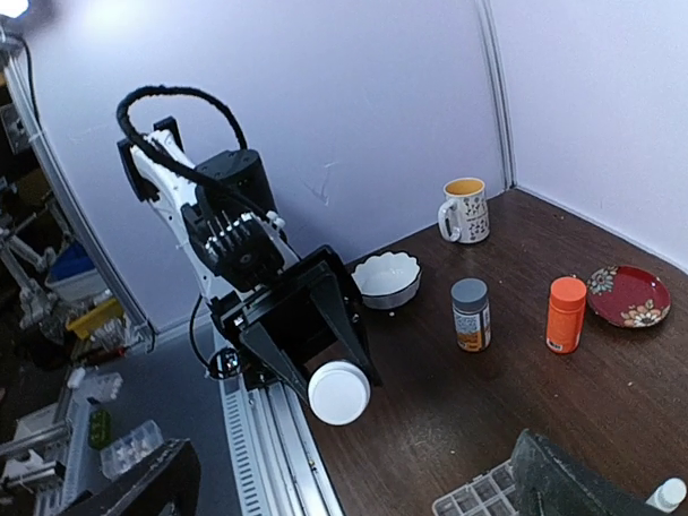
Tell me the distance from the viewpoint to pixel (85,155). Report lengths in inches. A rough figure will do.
25 inches.
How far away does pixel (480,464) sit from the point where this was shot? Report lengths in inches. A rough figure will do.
16 inches.
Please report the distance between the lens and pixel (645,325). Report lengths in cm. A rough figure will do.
45 centimetres.
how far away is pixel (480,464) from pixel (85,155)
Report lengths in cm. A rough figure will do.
85 centimetres.
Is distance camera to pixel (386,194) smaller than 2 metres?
Yes.
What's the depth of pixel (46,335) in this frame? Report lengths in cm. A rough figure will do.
84 centimetres.
